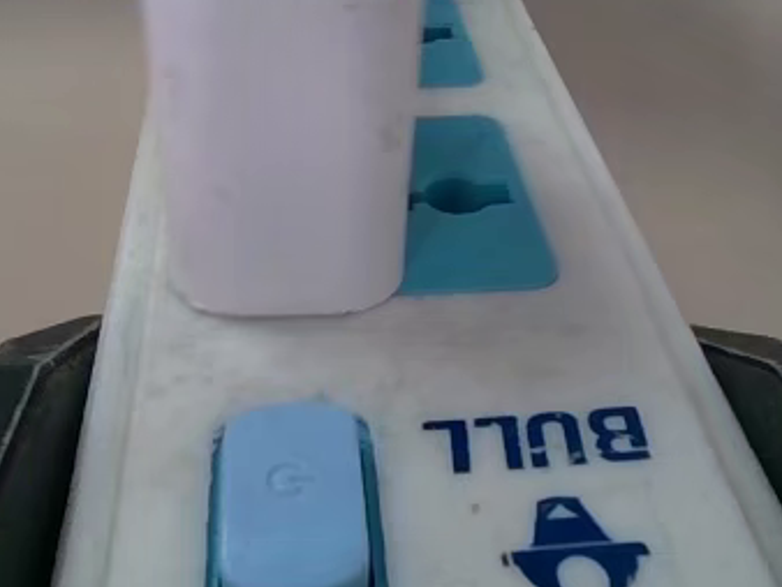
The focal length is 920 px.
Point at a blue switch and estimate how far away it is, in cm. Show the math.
Position in the image: (290, 518)
Edge pixels: (215, 521), (369, 511)
Size in the image = sqrt((369 - 215)^2 + (521 - 511)^2) = 154 px
Physical size ≈ 1.1 cm
Depth = focal length * physical size / size in the image = 920 * 1.1 / 154 = 6.6 cm
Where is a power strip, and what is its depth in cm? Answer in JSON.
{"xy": [547, 426], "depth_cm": 7.5}
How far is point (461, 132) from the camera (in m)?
0.11
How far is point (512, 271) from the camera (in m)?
0.09
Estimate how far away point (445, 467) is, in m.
0.07
